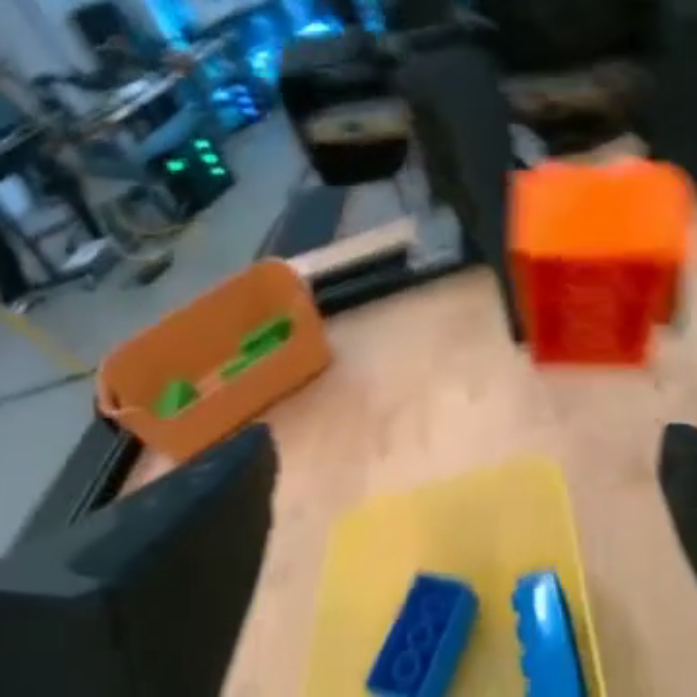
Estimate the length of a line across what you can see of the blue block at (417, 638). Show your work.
Real span ~ 3.7 cm
Opposite edges: (392, 626), (458, 657)
Span in pixels = sqrt((458 - 392)**2 + (657 - 626)**2) = 73 px
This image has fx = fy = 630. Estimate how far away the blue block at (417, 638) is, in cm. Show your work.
Depth = focal length * real span / span in pixels = 630 * 3.7 / 73 = 31.9 cm
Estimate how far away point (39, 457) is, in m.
2.679
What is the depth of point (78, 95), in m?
4.405
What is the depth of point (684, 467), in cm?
9.9
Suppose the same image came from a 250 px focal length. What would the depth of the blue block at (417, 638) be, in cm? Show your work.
Depth = focal length * real span / span in pixels = 250 * 3.7 / 73 = 12.7 cm
